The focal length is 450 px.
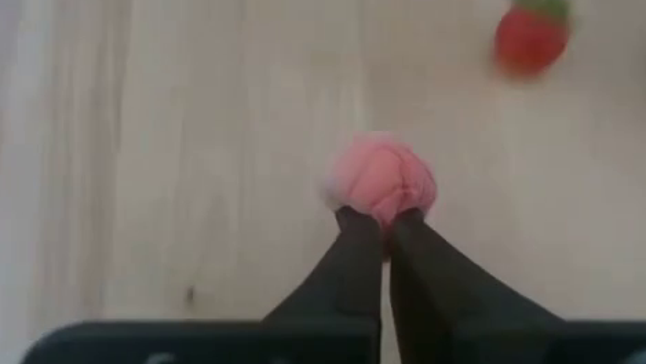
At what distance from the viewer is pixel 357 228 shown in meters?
0.090

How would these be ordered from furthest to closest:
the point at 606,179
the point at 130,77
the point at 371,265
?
the point at 130,77 > the point at 606,179 > the point at 371,265

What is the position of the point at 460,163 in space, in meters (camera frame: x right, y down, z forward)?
(0.049, -0.007, 0.158)

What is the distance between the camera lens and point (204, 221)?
16.2 cm

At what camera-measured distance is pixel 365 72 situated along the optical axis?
16.9 centimetres

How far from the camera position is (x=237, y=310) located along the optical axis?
6.04 inches

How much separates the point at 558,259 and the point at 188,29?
163mm

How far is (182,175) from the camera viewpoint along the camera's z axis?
0.167 meters

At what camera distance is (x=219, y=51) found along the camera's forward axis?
0.177 m

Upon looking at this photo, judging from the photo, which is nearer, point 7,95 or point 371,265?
point 371,265

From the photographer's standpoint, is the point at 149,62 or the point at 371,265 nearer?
the point at 371,265

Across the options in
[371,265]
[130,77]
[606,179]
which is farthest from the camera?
[130,77]

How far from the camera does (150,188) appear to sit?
0.548ft

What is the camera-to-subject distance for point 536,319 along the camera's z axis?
0.178ft

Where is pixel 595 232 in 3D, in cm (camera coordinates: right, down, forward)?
(9.3, 1.7, 14.7)

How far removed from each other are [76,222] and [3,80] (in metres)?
0.071

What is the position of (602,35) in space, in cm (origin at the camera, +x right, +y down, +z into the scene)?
(10.8, -5.7, 16.3)

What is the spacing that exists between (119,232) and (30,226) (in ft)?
0.110

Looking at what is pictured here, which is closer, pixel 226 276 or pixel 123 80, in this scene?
pixel 226 276

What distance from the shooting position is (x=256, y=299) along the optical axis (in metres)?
0.154

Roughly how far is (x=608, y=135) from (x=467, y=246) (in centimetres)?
6.6

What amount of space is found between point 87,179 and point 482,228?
0.144 m

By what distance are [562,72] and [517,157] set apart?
0.039m
